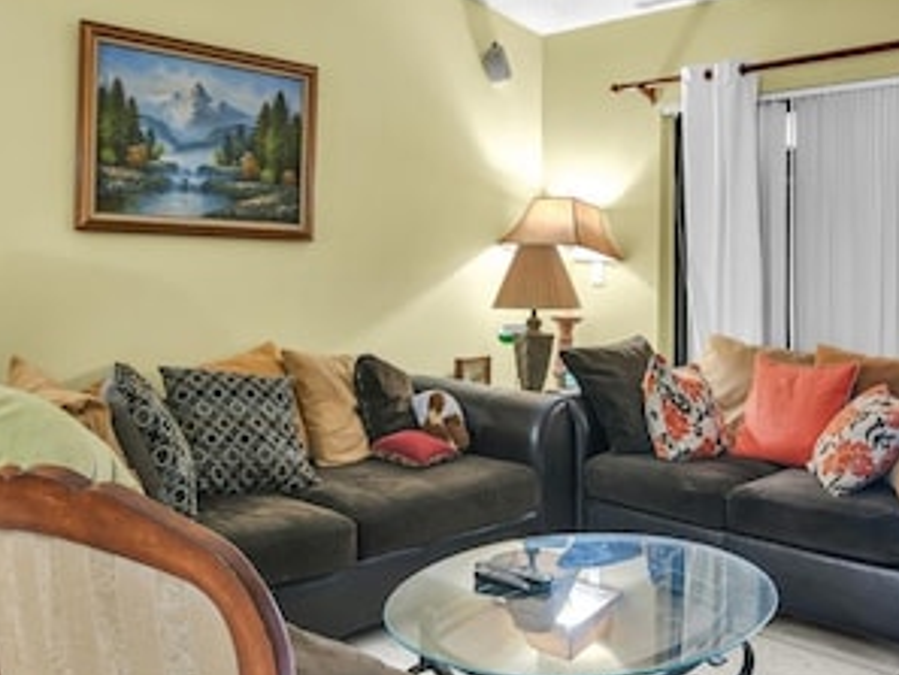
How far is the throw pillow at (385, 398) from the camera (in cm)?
370.4
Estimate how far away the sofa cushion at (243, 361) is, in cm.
358.6
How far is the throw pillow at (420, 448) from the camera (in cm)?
347.7
